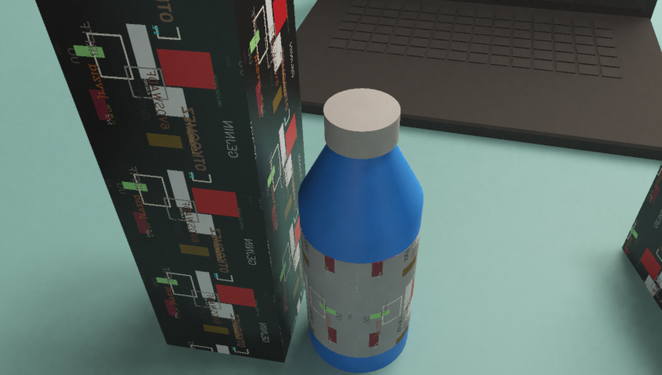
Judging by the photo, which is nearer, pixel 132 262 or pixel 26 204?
pixel 132 262

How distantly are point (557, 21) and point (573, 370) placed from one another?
0.393 metres

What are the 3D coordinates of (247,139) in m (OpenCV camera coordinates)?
(-0.030, -0.017, 0.202)

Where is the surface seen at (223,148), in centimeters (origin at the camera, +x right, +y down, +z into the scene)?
(-4.0, -1.4, 20.7)

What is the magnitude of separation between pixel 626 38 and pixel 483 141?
0.712 ft

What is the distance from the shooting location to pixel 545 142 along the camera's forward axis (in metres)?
0.434

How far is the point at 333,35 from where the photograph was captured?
1.830 ft

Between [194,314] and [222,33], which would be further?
[194,314]

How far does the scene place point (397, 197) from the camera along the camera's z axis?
22.8 cm

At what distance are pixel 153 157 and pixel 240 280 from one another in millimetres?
74

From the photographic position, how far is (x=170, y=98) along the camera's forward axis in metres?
0.196

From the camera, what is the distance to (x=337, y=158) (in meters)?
0.223

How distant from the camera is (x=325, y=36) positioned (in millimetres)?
557

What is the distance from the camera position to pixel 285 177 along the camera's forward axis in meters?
0.257

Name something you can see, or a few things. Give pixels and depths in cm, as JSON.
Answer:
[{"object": "laptop", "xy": [496, 67], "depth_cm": 50.4}]

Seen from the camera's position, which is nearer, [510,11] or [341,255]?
[341,255]

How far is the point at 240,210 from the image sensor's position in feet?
0.747

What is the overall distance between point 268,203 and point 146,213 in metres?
0.054
